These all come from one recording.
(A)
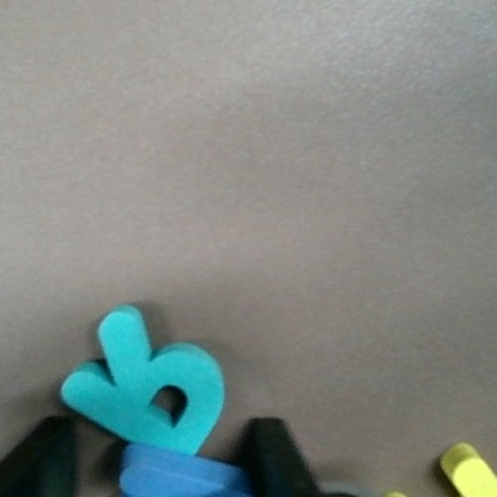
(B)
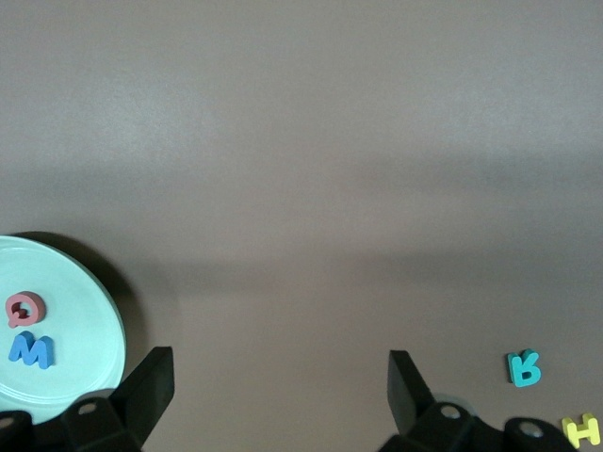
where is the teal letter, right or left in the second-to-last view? left
